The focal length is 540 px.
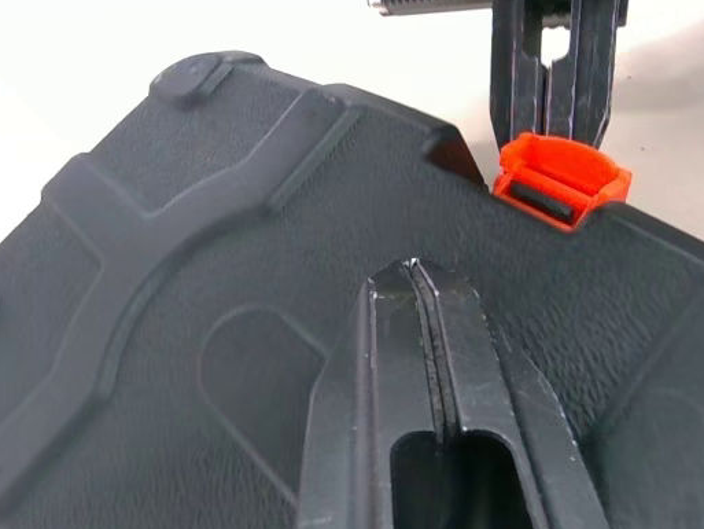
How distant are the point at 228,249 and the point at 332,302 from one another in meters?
0.031

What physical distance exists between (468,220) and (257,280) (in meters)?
0.047

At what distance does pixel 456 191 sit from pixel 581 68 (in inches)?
2.01

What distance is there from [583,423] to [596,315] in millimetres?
19

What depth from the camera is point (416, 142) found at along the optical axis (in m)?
0.119

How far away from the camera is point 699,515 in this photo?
75 millimetres

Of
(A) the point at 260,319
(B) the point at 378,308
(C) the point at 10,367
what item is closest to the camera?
(B) the point at 378,308

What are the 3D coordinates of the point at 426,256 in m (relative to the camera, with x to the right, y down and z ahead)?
(0.015, -0.002, 0.108)

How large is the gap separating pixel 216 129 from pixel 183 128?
0.042ft

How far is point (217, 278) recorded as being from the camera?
123 mm

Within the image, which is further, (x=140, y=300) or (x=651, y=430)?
(x=140, y=300)

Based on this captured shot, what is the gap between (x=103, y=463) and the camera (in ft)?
0.373

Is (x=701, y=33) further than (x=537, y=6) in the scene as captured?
Yes

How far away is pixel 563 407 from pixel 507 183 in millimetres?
54

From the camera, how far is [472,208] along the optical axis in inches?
4.27

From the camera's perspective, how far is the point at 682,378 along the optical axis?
84 mm

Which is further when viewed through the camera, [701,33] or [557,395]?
[701,33]

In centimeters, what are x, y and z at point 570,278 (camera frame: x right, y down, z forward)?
(3.9, 0.2, 9.6)

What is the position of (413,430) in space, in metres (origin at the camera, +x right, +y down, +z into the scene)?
(0.007, 0.018, 0.059)

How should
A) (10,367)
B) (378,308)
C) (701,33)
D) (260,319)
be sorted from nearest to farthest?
(378,308) → (260,319) → (10,367) → (701,33)

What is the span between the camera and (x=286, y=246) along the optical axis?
0.120 meters

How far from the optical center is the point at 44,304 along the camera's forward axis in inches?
5.77

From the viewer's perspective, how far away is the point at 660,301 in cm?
9.0
